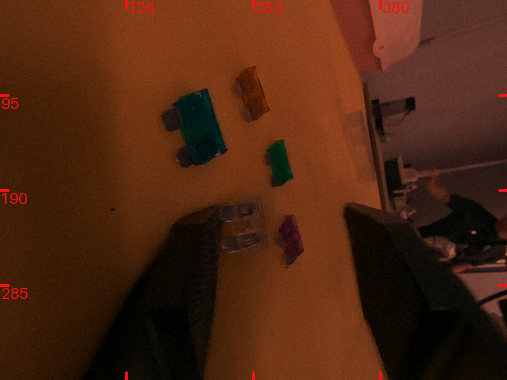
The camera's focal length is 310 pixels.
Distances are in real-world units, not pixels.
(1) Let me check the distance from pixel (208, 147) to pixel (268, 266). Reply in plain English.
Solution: About 0.054 m, straight-line.
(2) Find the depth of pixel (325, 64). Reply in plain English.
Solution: Pixel (325, 64) sits about 0.303 m away.
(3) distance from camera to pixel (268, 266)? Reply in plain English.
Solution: Roughly 0.117 m from the viewpoint.
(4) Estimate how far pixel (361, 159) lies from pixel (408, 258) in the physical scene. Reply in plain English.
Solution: Close to 0.322 m.
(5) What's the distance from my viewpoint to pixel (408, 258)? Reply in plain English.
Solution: That's 0.061 m.
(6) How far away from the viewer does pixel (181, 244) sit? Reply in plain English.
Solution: 0.065 m.
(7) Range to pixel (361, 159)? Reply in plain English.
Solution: The camera is 0.365 m from pixel (361, 159).
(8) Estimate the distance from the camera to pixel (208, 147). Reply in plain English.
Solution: I'd estimate 0.087 m.
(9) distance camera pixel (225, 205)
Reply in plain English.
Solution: The depth is 0.095 m.
